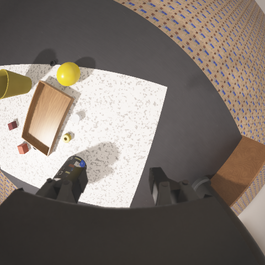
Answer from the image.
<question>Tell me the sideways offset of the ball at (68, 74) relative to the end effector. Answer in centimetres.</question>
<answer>Roughly 11.9 cm left for the ball at (68, 74).</answer>
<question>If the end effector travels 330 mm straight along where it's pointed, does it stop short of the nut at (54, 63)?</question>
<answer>no</answer>
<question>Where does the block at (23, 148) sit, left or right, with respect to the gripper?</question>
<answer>Left, judging by the image.</answer>
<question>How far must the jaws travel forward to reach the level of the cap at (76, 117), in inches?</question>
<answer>8.0 in more.</answer>
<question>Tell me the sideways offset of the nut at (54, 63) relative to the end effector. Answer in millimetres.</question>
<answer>Roughly 187 mm left.</answer>
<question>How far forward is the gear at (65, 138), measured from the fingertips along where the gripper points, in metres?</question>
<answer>Something like 0.208 m.</answer>
